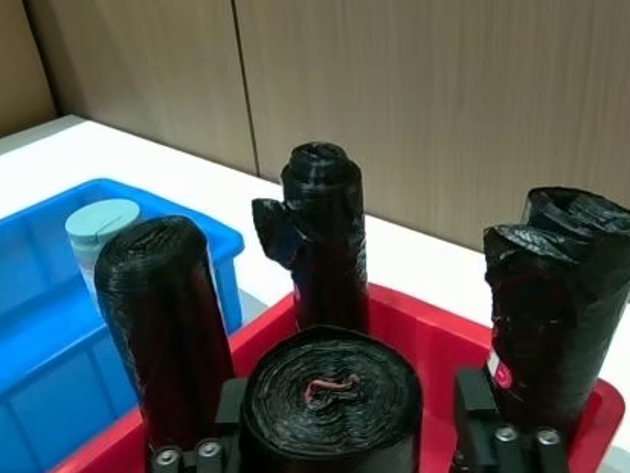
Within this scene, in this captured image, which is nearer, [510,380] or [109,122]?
[510,380]

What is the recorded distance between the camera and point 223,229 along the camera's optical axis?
41.8 centimetres

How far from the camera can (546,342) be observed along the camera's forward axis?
224 mm

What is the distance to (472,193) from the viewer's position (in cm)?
47.1

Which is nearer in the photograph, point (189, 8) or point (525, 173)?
point (525, 173)

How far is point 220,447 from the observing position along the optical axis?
0.471ft

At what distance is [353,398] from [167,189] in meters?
0.523

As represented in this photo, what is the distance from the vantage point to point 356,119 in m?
0.517

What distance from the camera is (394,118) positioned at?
1.601 ft

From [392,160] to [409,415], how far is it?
38.4cm

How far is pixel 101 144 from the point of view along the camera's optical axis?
0.760m

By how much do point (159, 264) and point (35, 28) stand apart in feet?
2.462

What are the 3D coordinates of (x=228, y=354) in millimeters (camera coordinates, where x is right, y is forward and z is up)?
(-35, 249, -48)

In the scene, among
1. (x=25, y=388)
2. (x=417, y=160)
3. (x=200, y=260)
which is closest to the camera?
(x=200, y=260)

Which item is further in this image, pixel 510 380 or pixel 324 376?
pixel 510 380

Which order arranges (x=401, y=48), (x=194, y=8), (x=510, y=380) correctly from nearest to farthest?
(x=510, y=380) < (x=401, y=48) < (x=194, y=8)

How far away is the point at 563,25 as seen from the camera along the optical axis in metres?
0.364

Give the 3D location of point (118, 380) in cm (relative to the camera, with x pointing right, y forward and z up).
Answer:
(-11.5, 36.1, -8.4)

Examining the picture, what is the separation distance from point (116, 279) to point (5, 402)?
0.467 ft

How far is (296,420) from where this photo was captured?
0.146 m

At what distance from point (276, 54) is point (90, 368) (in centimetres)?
32.7

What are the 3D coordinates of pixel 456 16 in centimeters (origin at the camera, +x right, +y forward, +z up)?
(10.0, 41.0, 15.5)

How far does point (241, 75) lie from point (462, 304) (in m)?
0.315
